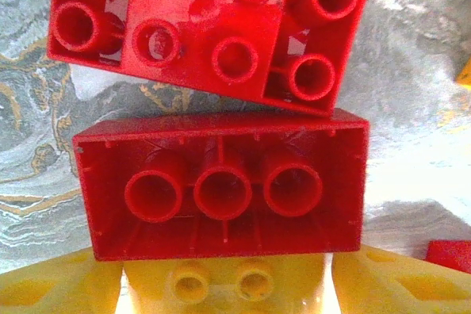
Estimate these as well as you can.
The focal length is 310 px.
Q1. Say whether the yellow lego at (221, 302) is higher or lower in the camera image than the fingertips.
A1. lower

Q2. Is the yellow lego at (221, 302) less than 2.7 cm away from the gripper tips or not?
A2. yep

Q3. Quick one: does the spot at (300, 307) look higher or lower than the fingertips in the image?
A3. lower

